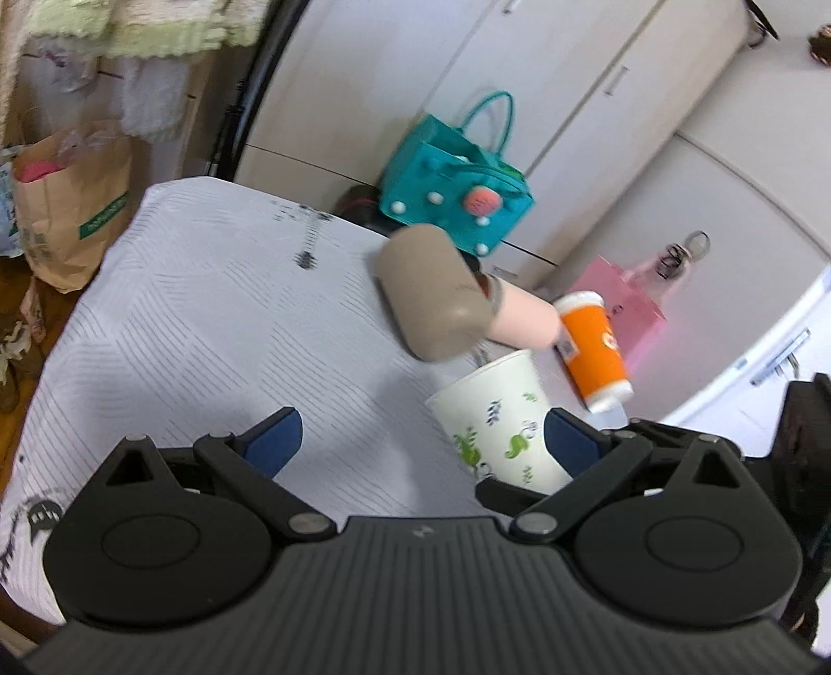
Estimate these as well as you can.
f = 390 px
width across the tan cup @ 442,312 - 7.2 centimeters
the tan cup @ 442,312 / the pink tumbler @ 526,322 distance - 13.3 centimeters
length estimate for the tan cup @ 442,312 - 11.7 centimeters
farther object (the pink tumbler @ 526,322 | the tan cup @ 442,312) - The pink tumbler
